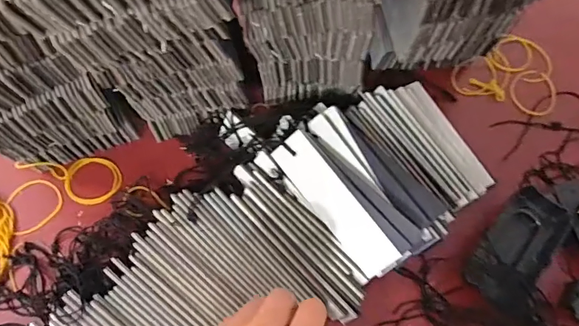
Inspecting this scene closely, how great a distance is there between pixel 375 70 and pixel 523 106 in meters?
0.154

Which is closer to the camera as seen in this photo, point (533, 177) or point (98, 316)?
point (98, 316)

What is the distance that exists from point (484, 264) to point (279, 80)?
0.768ft

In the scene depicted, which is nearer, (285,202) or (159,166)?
(285,202)

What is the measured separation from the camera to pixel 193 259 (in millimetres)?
340

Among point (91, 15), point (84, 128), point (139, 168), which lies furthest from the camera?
point (139, 168)

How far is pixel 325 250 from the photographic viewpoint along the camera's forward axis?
34.7 cm

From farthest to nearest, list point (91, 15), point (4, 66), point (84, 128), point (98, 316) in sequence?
point (84, 128) > point (98, 316) > point (4, 66) > point (91, 15)

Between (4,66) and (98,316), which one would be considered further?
(98,316)

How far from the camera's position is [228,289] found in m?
0.333

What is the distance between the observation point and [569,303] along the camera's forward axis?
13.87 inches

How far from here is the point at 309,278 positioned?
33.6 centimetres

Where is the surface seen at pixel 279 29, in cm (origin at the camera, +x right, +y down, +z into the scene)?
(-0.8, -9.9, 33.7)

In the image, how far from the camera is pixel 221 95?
37.8cm

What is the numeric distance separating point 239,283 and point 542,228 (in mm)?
266

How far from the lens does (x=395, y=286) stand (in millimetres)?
366

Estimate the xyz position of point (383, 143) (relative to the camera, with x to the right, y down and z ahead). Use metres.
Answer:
(0.081, -0.017, 0.386)

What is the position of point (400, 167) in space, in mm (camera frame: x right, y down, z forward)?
(93, 4, 371)

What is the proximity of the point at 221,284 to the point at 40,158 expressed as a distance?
190 mm

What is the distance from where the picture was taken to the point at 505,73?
1.564 ft

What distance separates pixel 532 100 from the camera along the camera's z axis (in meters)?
0.470

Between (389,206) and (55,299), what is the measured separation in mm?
262

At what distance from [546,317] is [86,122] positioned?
404 mm
